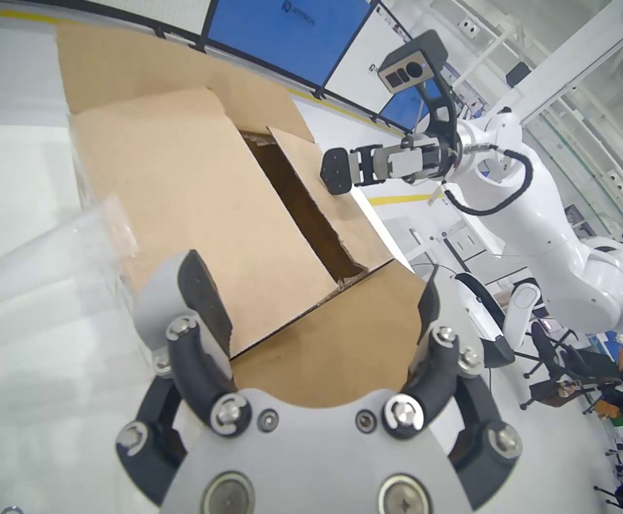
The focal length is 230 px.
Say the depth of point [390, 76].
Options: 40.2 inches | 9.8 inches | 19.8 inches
9.8 inches
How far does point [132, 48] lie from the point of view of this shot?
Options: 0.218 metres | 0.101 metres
0.218 metres
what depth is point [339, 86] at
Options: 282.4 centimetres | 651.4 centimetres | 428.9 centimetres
282.4 centimetres
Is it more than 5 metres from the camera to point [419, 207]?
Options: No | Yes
No
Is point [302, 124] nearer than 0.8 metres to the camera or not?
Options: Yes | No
Yes
